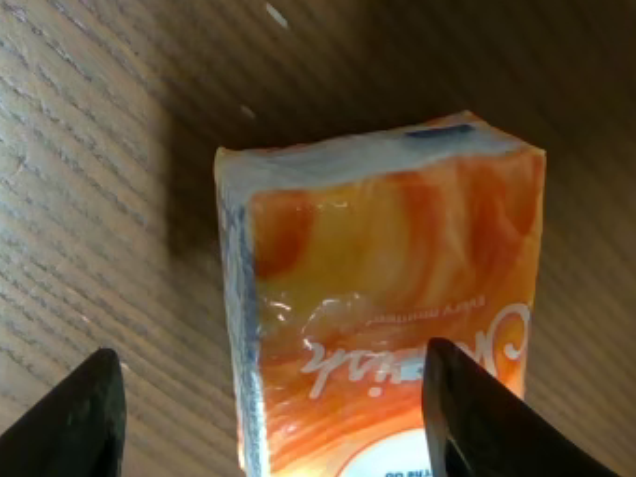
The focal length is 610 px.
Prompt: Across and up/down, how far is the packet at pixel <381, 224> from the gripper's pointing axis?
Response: Right: 1.8 centimetres; up: 2.7 centimetres

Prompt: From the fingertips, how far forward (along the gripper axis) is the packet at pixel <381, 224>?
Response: 0.8 centimetres

